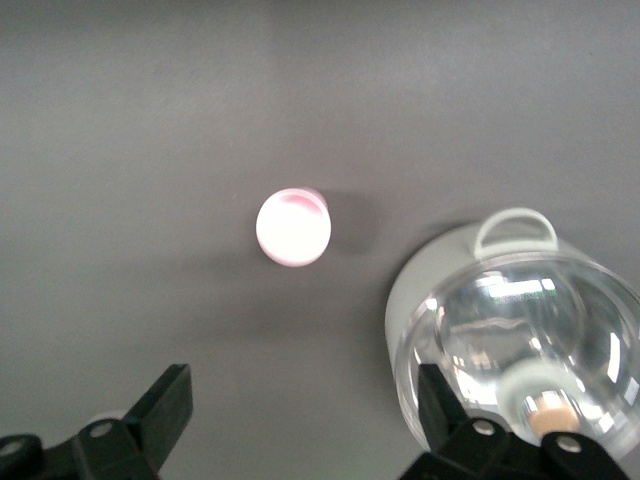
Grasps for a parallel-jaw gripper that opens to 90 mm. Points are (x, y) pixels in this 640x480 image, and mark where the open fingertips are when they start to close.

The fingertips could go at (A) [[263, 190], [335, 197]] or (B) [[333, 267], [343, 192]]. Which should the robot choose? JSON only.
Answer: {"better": "A", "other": "slips"}

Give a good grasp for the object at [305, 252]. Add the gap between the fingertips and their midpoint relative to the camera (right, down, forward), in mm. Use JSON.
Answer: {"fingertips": [[257, 216], [326, 253]], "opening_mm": 90, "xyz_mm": [-36, -8, 451]}

